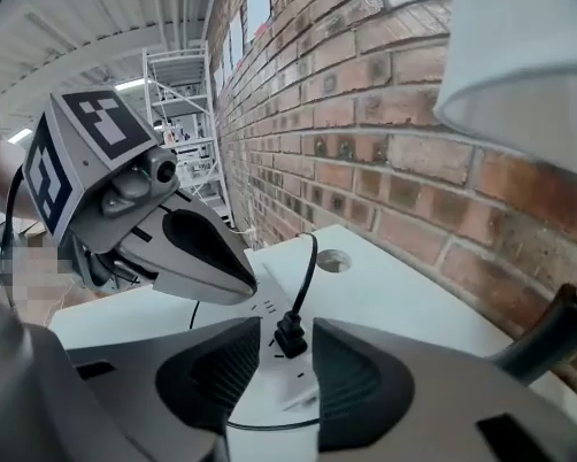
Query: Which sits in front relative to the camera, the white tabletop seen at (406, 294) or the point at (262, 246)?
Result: Going with the white tabletop seen at (406, 294).
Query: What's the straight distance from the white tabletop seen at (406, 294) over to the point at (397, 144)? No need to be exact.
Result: About 0.20m apart.
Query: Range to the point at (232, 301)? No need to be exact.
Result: Around 0.13m.
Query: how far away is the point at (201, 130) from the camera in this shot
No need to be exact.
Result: Maybe 1.75m.
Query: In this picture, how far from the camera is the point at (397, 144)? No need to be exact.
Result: Somewhere near 0.20m.
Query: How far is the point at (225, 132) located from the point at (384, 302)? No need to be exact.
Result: I get 1.43m.
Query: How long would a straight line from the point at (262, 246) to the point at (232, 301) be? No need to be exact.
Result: Around 0.90m.
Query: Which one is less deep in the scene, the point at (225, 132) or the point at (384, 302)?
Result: It looks like the point at (384, 302) is nearer.
